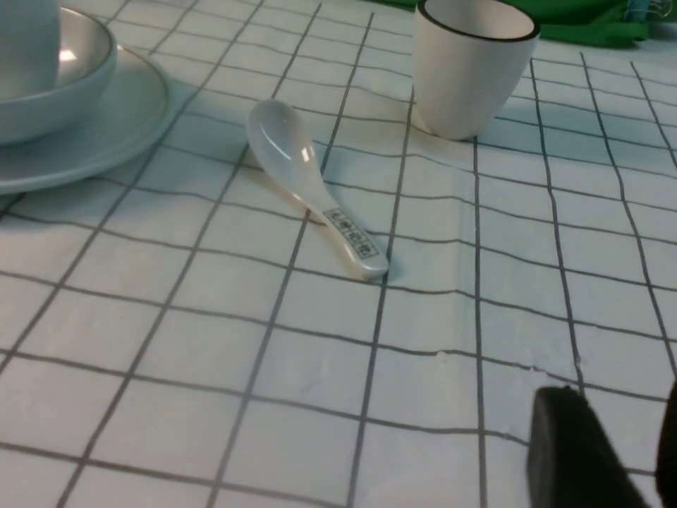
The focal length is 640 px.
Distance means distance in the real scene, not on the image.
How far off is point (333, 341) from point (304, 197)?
0.332 ft

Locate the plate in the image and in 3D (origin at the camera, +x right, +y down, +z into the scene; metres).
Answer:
(89, 140), at (-0.136, -0.062, 0.367)

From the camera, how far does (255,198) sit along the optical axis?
0.360 metres

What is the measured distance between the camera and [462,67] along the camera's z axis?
0.380 m

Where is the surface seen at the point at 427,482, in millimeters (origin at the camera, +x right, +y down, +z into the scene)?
(34, 87, 240)

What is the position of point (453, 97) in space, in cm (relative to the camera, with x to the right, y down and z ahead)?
(7.2, -9.9, 40.0)

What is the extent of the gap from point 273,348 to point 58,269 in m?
0.107

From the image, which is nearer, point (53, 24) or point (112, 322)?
point (112, 322)

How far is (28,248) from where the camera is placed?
0.313m

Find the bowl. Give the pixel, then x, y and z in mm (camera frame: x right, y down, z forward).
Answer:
(32, 113), at (-145, -67, 322)

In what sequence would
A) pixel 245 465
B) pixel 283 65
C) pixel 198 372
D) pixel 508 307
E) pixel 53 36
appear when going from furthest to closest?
pixel 283 65
pixel 53 36
pixel 508 307
pixel 198 372
pixel 245 465

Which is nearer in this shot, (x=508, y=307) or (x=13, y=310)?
(x=13, y=310)

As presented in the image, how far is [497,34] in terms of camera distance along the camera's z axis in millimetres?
409

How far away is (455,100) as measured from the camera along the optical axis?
40.2 cm

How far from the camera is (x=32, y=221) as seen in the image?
327 mm

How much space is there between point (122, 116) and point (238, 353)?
183 millimetres

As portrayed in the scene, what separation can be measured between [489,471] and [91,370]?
16.3 cm

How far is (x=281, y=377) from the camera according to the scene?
271 mm

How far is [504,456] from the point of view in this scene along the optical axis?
251 millimetres
